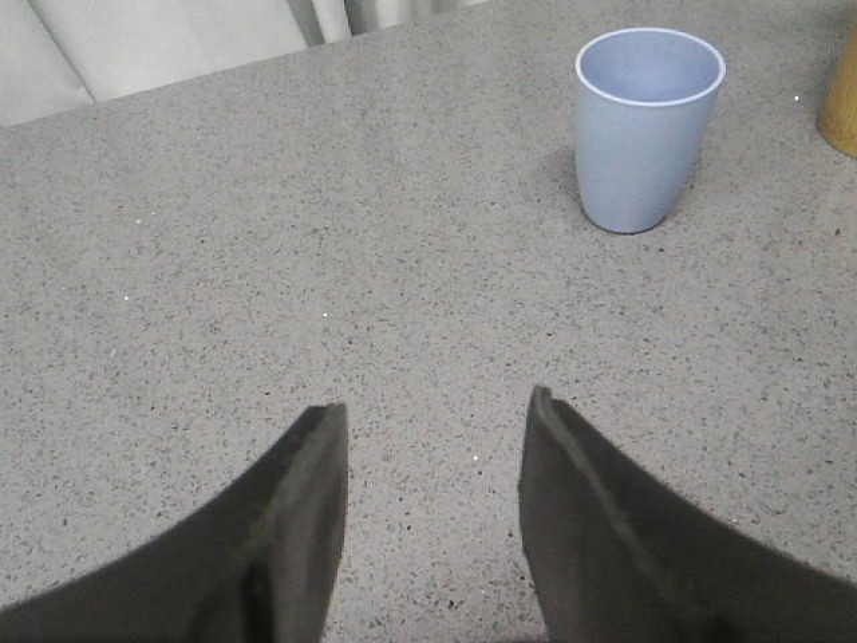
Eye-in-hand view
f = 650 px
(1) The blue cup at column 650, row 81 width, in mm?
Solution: I'd put it at 68mm.
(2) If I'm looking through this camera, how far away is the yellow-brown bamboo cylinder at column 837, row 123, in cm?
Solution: It's roughly 45.0cm from the lens.
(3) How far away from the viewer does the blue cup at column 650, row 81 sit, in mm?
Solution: Close to 402mm.
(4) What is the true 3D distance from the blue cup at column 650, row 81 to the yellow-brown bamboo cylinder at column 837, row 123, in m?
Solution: It's about 0.152m.
